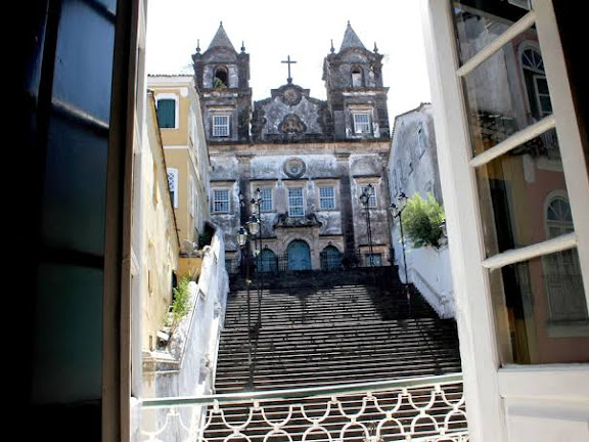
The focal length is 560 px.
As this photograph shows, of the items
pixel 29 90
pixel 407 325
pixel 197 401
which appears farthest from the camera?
pixel 407 325

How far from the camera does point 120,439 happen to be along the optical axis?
5.49ft

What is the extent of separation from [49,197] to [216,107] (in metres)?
28.0

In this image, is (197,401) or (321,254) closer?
(197,401)

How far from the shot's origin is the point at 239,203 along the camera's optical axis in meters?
26.2

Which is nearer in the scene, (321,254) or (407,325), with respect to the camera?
(407,325)

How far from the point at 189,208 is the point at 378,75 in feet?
54.6

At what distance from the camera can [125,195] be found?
1.77 m

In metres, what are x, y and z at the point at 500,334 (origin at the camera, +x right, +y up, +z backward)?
(0.78, -0.43, -2.11)

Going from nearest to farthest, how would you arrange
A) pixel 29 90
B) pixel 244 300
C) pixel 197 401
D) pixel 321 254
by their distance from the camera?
pixel 29 90, pixel 197 401, pixel 244 300, pixel 321 254

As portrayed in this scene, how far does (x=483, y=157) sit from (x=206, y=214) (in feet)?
71.9

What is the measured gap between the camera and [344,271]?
68.4 ft

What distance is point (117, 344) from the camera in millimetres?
1708

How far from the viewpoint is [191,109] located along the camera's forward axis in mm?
18438

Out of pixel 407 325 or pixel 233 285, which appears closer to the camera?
pixel 407 325

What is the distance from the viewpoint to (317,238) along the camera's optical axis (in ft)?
85.5

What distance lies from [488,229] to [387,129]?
26.7 metres

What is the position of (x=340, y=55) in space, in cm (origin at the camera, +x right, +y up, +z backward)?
(243, 883, -2991)

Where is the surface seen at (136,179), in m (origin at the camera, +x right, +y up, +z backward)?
(-0.66, 0.17, -2.37)

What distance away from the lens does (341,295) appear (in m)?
17.6

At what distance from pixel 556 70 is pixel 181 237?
48.1 feet

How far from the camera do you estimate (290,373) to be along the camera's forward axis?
11.9 meters

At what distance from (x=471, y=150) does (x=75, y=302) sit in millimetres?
1654
